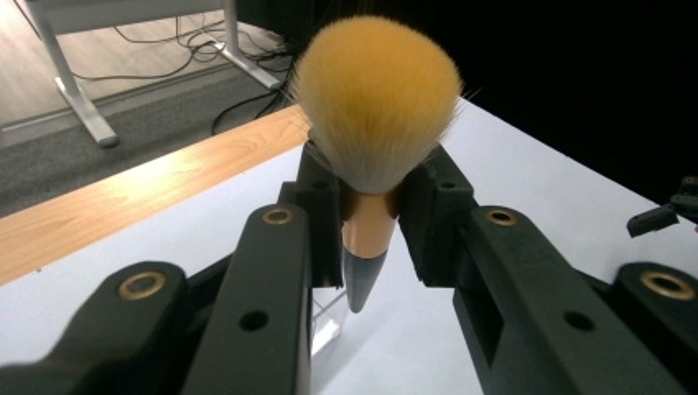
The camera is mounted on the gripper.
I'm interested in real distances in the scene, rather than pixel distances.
- the spot at pixel (186, 41) → the spot at pixel (254, 99) length: 0.7 m.
- depth to the spot at pixel (55, 260): 0.3 m.
- viewer distance to the spot at pixel (145, 195): 0.4 m.
- lens-to-spot at pixel (254, 99) distance: 1.7 m.
- depth of the spot at pixel (330, 214): 0.1 m.
